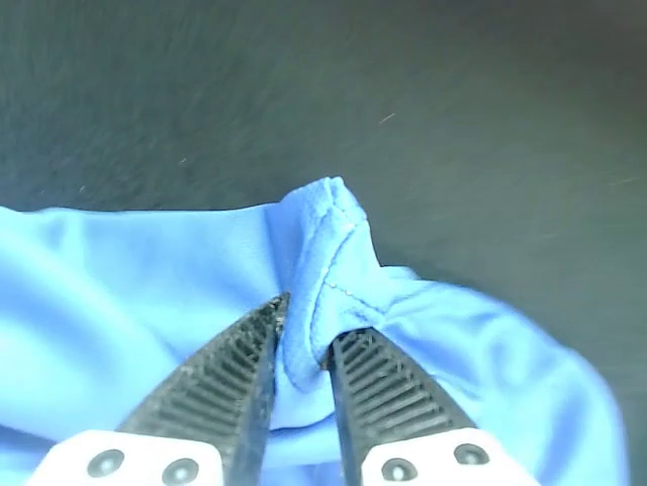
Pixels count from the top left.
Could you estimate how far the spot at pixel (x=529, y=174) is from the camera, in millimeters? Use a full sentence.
The camera sees the spot at pixel (x=529, y=174) at a depth of 228 mm.
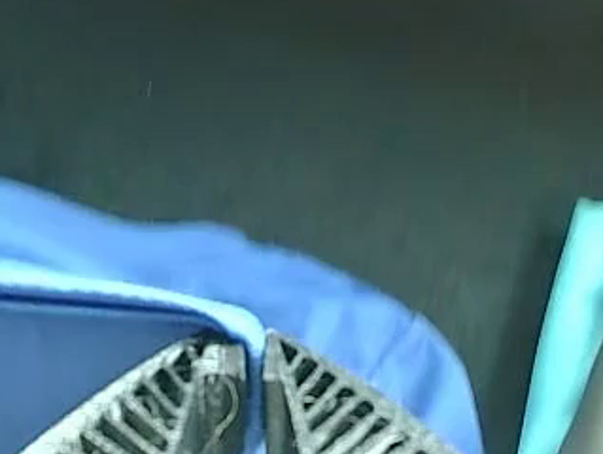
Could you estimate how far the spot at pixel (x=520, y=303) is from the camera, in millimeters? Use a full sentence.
The camera sees the spot at pixel (x=520, y=303) at a depth of 369 mm.
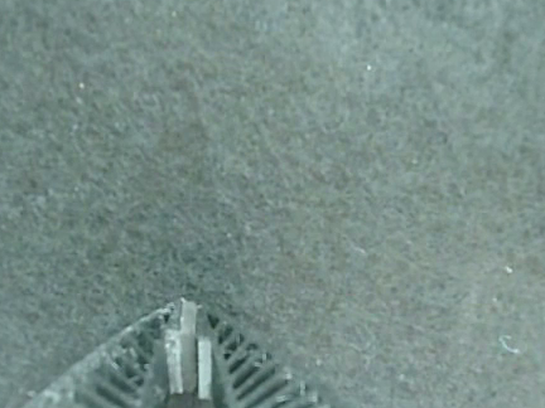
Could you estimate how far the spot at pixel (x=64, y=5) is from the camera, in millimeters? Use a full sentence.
The camera sees the spot at pixel (x=64, y=5) at a depth of 122 mm.
